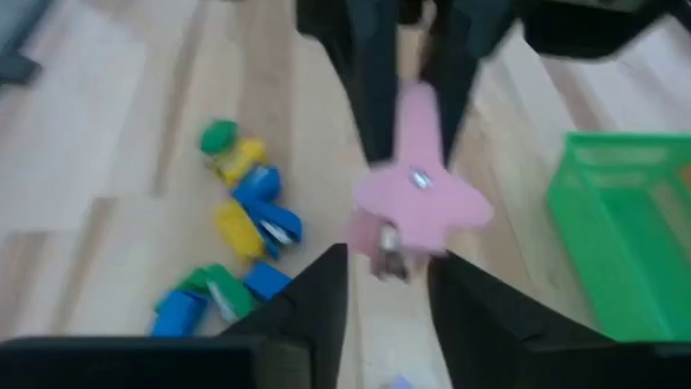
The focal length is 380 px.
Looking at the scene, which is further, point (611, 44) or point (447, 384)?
point (447, 384)

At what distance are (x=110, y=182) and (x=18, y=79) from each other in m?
0.136

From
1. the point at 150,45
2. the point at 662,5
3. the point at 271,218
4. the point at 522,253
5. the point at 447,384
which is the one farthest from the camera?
the point at 150,45

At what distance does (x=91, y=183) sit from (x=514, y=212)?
312 mm

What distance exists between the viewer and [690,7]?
1.563ft

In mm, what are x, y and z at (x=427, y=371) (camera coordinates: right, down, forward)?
(48, 104, 224)

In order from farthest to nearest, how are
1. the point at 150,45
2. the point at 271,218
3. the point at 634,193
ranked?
the point at 150,45 > the point at 634,193 > the point at 271,218

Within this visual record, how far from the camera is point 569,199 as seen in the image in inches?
10.47

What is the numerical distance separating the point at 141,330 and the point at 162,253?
4.9cm

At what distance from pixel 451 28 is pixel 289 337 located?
0.094 m

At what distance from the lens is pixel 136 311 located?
0.228 metres

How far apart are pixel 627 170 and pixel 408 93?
275 mm

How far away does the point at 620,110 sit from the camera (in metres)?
0.376

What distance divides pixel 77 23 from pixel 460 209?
43.0 centimetres

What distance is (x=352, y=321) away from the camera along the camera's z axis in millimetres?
237

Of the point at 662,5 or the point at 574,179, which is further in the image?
the point at 574,179

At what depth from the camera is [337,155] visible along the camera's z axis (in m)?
0.309

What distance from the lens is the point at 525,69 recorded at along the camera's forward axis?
398mm

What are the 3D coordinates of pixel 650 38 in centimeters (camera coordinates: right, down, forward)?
(37.1, -19.0, 45.8)

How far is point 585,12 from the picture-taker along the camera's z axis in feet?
0.493

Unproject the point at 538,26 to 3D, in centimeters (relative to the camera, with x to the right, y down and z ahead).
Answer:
(7.9, -6.8, 15.5)

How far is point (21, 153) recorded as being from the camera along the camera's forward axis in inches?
11.12

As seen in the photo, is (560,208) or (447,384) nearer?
(447,384)
